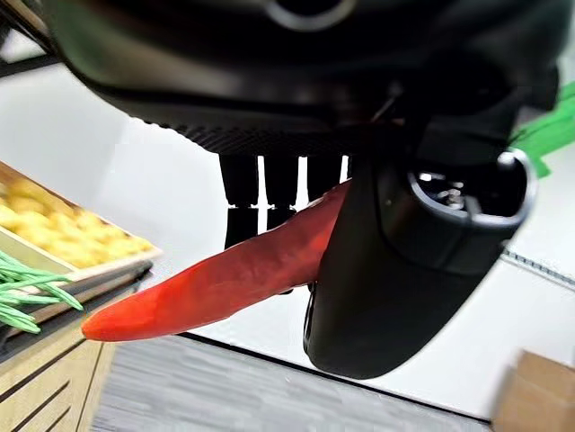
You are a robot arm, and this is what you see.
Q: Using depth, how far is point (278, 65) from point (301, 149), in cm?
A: 3.3 cm.
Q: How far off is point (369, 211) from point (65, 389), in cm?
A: 72.9 cm.
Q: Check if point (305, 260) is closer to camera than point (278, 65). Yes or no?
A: No.
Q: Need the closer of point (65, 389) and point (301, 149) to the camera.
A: Point (301, 149).
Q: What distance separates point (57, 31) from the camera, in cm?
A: 4.3 cm.
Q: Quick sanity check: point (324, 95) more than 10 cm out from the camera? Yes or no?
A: No.
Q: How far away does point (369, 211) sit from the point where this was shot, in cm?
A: 5.9 cm.
